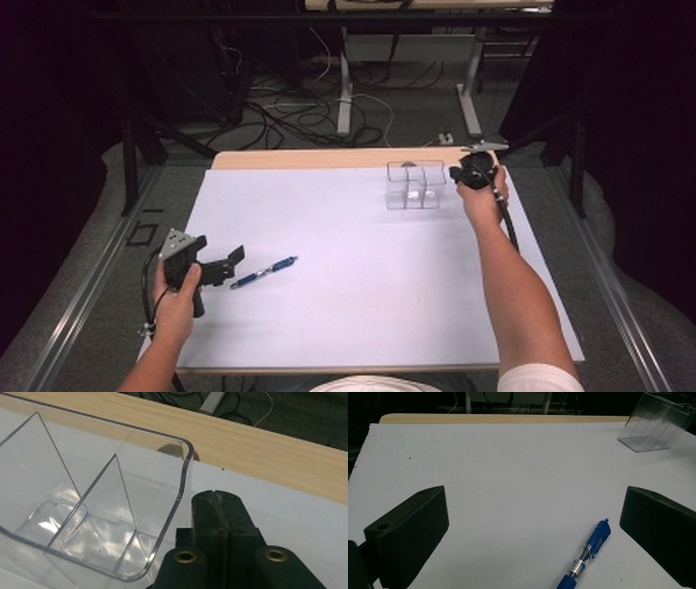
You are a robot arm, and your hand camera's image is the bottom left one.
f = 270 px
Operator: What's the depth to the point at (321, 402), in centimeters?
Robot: 138.5
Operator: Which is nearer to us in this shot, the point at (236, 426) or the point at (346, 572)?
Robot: point at (346, 572)
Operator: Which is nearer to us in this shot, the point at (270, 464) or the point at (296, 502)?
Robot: point at (296, 502)
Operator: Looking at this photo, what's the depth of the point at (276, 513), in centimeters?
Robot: 21.2
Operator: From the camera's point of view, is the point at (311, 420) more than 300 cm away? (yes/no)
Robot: No.
